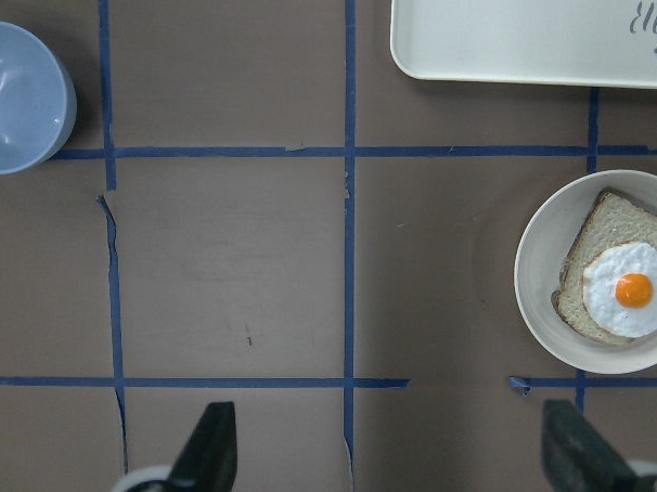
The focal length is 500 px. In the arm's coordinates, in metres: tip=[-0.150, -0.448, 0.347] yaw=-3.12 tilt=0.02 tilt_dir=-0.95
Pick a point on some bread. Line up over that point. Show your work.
Bread: pixel (616, 221)
Going straight down, the gripper lands at: (362, 259)
Error right in the picture ≈ 0.246 m
Error up in the picture ≈ 0.037 m
Picture right, in the arm's axes = (cos(yaw), sin(yaw)) = (cos(-3.12), sin(-3.12)) = (-1.000, -0.022)
Picture up, in the arm's axes = (-sin(yaw), cos(yaw)) = (0.022, -1.000)
Move = error right · picture right + error up · picture up = 0.246 · (-1.000, -0.022) + 0.037 · (0.022, -1.000) = (-0.245, -0.042) m
Target = tip + move = (-0.150, -0.448) + (-0.245, -0.042) = (-0.395, -0.490) m
Length of the move = √((-0.245)² + (-0.042)²) = 0.249 m
Already lined up (within 0.02 m)? 0.249 ≥ 0.02, so no
